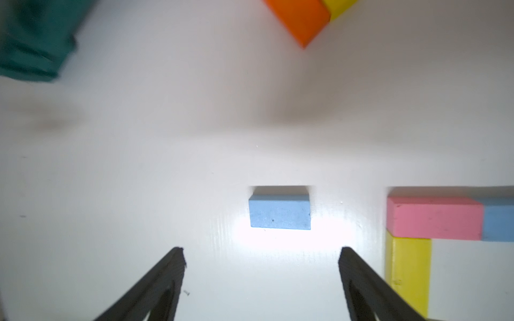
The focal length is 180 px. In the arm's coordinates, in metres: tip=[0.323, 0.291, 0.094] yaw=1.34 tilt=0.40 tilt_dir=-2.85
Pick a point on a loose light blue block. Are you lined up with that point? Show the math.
Loose light blue block: at (279, 211)
Going straight down, the gripper lands at: (276, 204)
Offset right in the image ≈ 0.003 m
Offset up in the image ≈ -0.007 m
Image right, in the arm's axes = (cos(yaw), sin(yaw)) = (cos(1.34), sin(1.34)) = (0.229, 0.973)
Image up, in the arm's axes = (-sin(yaw), cos(yaw)) = (-0.973, 0.229)
Move = offset right * image right + offset up * image up = 0.003 * (0.229, 0.973) + (-0.007) * (-0.973, 0.229) = (0.007, 0.001) m
Goal = tip + move = (0.323, 0.291) + (0.007, 0.001) = (0.330, 0.292) m
Length of the move = sqrt(0.007^2 + 0.001^2) = 0.007 m
Lined up (within 0.02 m)? 0.007 < 0.02, so yes
